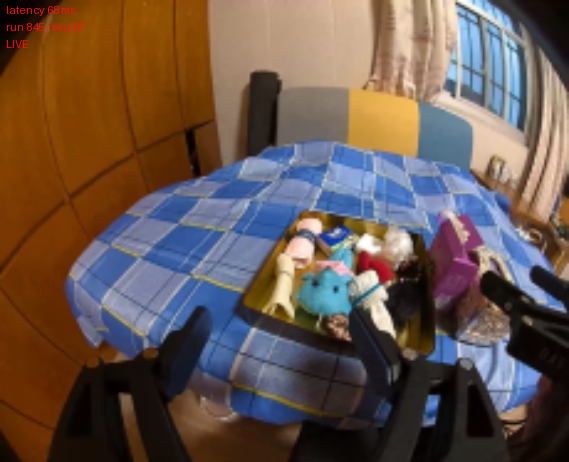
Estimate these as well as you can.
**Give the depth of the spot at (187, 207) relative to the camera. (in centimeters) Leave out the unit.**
63.2

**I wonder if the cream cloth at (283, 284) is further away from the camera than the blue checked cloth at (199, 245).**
nope

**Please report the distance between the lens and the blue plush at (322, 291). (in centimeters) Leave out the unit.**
29.9

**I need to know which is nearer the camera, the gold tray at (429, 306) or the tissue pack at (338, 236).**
gold tray

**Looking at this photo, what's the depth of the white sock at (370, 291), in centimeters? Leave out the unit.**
28.9

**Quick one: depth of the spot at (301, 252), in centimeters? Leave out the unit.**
39.6

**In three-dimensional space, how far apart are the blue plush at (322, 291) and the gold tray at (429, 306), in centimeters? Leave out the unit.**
17.6

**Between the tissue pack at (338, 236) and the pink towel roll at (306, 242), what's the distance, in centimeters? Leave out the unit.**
6.7

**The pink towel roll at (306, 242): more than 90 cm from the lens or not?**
nope

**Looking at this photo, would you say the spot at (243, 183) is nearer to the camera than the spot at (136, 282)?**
nope

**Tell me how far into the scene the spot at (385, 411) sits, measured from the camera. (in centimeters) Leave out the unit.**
20.8

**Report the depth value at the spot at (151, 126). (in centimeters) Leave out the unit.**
77.7

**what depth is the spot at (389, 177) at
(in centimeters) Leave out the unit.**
71.5

